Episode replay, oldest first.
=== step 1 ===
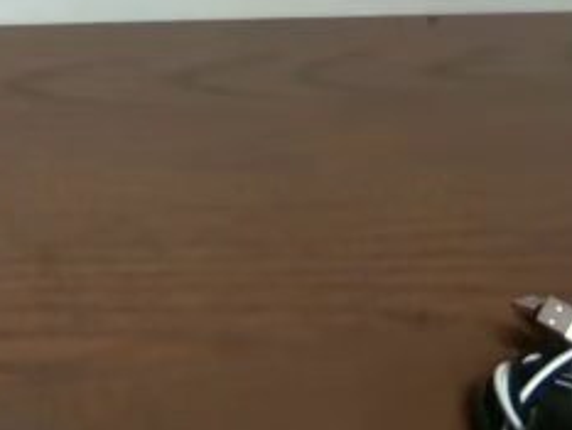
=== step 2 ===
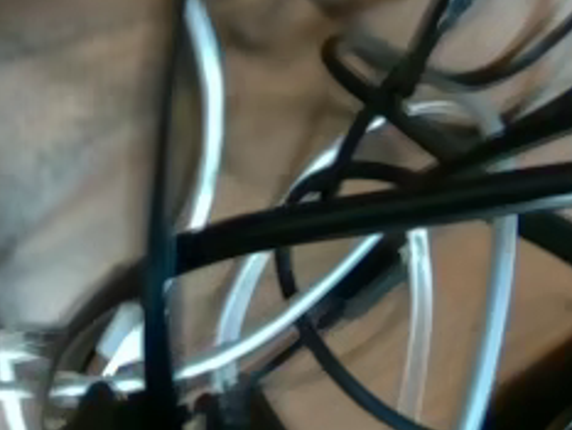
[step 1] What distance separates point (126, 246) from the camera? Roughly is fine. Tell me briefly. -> About 0.38m from the camera.
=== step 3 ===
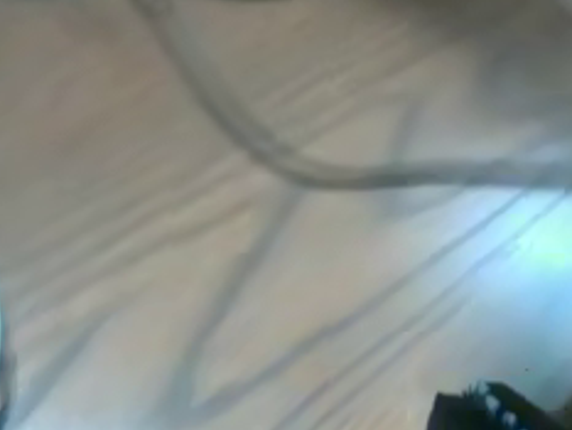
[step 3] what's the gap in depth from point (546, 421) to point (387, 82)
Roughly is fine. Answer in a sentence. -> Point (387, 82) is farther by 0.30m.
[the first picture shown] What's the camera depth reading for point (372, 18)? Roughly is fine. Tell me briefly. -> About 0.66m from the camera.
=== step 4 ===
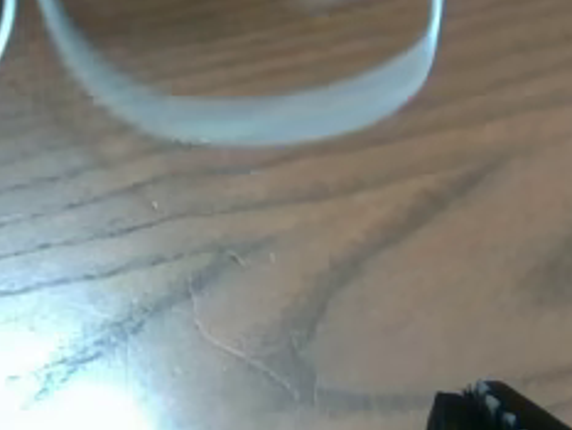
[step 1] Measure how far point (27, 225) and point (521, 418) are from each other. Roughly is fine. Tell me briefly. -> About 0.23m apart.
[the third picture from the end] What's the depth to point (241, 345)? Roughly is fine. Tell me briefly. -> Maybe 0.20m.
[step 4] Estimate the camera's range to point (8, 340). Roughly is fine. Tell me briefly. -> About 0.21m.
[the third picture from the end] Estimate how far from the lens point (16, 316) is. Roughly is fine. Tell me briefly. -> Roughly 0.15m.
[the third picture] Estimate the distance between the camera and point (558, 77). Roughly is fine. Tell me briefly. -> Looks like 0.48m.
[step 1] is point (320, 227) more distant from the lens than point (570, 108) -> No
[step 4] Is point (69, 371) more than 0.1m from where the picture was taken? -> Yes
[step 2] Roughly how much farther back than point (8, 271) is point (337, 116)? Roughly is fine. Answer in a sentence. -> Depth difference is 0.04m.
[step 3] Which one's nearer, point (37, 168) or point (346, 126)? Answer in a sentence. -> I'd say point (37, 168).
